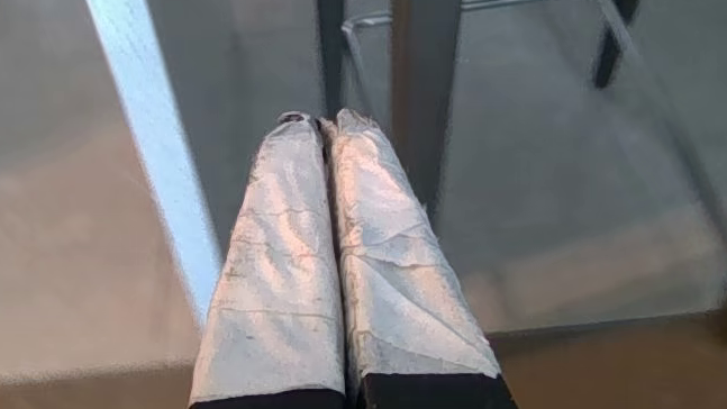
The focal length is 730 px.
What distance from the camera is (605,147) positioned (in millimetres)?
1022

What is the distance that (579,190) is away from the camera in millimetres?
974

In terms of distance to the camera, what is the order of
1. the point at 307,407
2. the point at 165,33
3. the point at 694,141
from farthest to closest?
the point at 694,141
the point at 165,33
the point at 307,407

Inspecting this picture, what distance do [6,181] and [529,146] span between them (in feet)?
2.410

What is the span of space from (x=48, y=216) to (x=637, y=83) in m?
0.848

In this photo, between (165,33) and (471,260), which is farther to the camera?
(471,260)

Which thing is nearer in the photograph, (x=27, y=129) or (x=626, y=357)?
(x=626, y=357)

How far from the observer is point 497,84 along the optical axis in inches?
43.45

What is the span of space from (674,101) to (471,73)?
0.278 m

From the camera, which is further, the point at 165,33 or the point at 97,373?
the point at 97,373

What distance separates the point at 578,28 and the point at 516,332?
1.834 ft

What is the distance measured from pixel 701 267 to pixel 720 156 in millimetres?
192

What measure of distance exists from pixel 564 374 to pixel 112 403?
1.591 feet

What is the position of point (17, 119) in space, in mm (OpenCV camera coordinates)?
(-540, -132, 1077)

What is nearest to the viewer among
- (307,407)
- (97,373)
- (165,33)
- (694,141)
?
(307,407)

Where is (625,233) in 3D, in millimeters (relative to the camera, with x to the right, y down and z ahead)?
(309, 34, 932)

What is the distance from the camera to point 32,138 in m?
1.050

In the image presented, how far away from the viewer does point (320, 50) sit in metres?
0.963

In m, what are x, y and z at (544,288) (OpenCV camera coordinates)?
(0.203, 0.096, 0.880)

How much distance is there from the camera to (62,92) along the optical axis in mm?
1120

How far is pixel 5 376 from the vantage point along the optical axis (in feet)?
2.607

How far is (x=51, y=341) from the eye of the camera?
2.709 ft

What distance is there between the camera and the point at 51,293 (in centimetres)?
86.8
